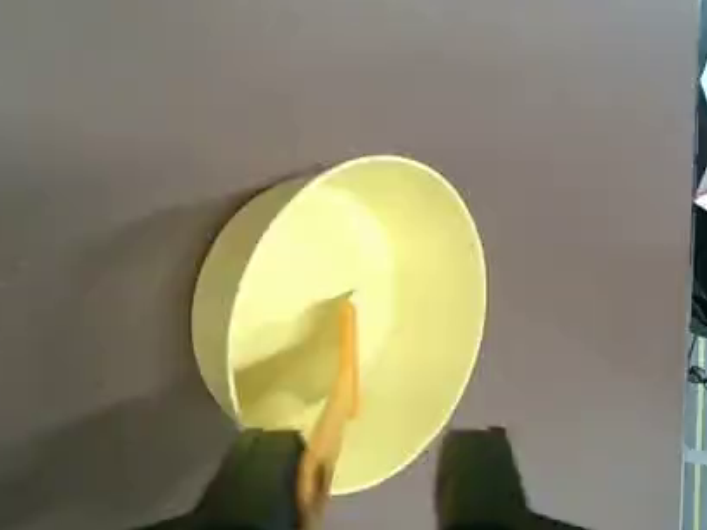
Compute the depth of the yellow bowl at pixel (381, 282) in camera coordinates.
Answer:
about 28.5 cm
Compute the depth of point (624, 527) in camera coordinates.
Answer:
about 50.9 cm
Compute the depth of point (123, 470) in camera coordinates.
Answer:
about 22.8 cm
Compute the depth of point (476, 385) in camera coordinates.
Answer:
about 34.9 cm
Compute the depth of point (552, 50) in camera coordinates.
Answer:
about 35.0 cm
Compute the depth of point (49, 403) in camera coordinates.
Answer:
about 21.0 cm
